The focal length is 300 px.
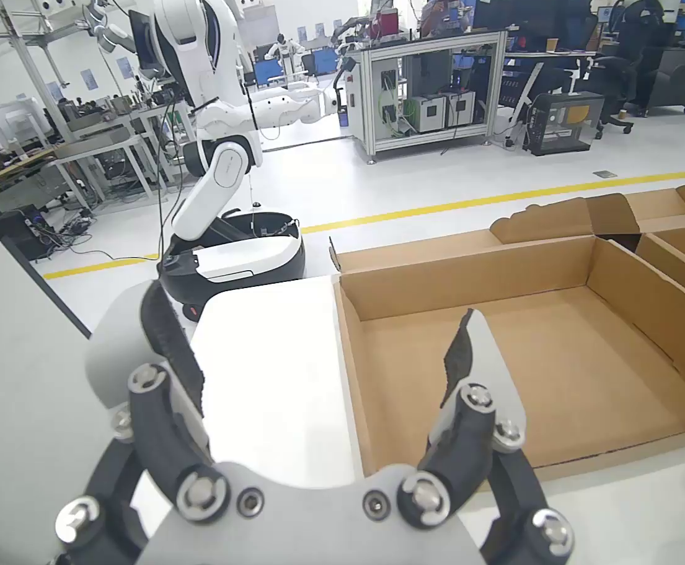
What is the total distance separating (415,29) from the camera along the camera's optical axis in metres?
2.921

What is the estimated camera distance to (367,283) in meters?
0.369

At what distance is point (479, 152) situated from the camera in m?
2.834

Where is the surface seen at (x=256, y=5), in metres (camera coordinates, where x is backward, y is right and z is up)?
(-4.180, -1.242, 4.060)

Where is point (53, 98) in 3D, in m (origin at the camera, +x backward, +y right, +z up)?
(-2.833, -3.169, 2.049)

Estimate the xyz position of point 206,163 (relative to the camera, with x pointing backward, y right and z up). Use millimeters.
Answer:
(-1181, -559, 490)

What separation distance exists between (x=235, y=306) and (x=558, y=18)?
346.8 cm

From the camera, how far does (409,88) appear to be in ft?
9.668

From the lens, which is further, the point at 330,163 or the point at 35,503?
the point at 330,163

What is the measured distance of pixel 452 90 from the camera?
9.610ft

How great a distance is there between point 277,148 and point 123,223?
2.029 metres

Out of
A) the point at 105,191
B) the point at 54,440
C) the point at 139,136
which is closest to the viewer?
the point at 54,440

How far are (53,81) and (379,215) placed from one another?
5.082 meters

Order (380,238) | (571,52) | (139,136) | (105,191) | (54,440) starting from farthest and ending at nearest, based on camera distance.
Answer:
(105,191), (139,136), (571,52), (380,238), (54,440)

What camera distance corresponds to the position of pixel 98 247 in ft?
7.636

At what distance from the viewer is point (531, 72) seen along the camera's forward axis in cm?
263.7

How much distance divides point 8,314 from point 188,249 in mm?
1111

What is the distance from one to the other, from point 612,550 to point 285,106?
45.08 inches

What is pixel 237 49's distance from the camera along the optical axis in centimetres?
100.8

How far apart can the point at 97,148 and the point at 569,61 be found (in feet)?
14.487

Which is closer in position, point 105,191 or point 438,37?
point 438,37

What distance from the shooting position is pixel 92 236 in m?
2.498

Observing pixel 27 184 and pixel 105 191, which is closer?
pixel 27 184
